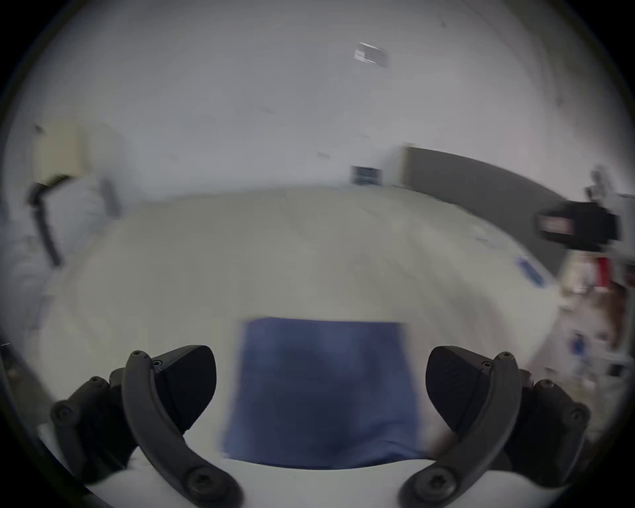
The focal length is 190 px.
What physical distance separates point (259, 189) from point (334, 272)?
0.932 m

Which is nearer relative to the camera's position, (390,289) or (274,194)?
(390,289)

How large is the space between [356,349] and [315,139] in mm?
1148

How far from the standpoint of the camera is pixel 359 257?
47.3 cm

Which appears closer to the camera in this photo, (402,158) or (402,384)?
(402,384)

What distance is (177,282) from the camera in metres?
0.344

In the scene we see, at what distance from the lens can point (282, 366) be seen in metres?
0.229

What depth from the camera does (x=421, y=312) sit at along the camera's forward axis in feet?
1.045

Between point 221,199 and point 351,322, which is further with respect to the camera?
point 221,199

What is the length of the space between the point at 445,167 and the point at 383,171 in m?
0.460

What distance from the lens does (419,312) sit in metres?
0.318

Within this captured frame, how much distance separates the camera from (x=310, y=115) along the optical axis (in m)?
0.940

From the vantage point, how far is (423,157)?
996mm

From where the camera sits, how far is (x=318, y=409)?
0.590 ft

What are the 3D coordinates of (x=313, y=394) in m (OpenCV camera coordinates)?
(-0.006, 0.178, 0.198)

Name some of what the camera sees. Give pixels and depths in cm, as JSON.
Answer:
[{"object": "shirt", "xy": [322, 388], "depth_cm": 20.5}]

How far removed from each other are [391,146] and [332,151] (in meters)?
0.433

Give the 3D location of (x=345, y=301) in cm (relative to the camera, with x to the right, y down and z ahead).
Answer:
(5.1, 8.8, 34.4)
